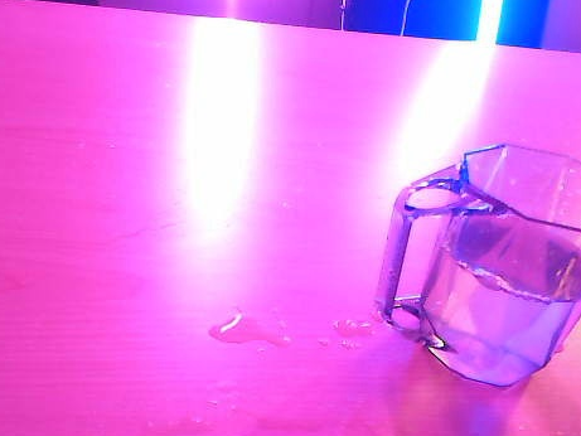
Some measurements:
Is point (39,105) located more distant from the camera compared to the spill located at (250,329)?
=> yes
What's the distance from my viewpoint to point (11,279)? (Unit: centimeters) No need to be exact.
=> Its depth is about 31 cm.
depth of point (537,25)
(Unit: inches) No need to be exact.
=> It's roughly 56 in from the lens.
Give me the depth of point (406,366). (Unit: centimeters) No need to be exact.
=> 30 cm.
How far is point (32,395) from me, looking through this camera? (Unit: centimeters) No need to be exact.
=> Estimated at 25 cm.
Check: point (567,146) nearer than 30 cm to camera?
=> no
